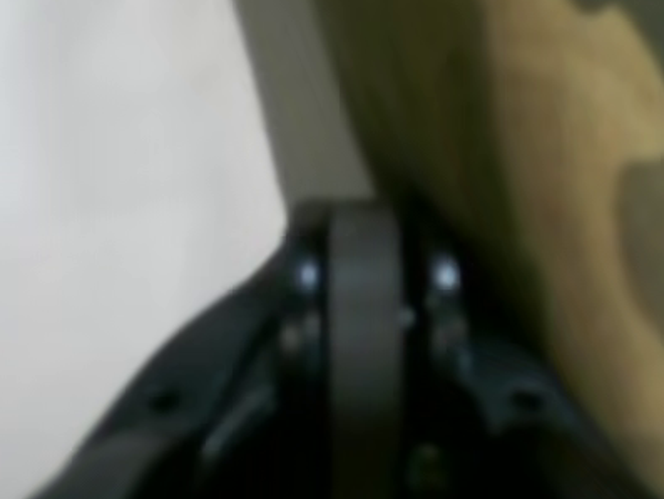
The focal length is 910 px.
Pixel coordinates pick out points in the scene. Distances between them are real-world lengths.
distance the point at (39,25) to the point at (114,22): 1.0cm
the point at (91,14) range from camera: 12.4cm
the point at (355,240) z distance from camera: 10.2cm
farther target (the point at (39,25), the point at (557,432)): the point at (39,25)
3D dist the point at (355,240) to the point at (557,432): 3.2cm
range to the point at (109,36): 12.4cm
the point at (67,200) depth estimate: 12.0cm
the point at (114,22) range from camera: 12.4cm
